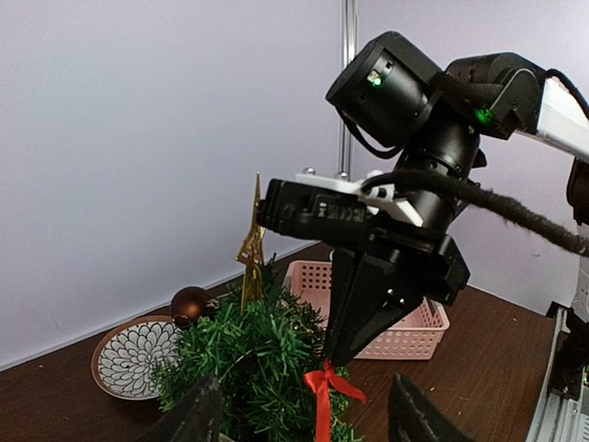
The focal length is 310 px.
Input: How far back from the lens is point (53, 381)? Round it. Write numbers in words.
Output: thirty-nine centimetres
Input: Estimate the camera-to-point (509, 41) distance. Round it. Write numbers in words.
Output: fifty-two centimetres
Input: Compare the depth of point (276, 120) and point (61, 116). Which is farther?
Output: point (276, 120)
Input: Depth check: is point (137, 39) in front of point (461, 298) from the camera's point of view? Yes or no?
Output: yes
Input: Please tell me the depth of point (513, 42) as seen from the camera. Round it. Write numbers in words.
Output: fifty-one centimetres
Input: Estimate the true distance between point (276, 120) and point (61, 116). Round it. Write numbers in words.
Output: fifty-one centimetres
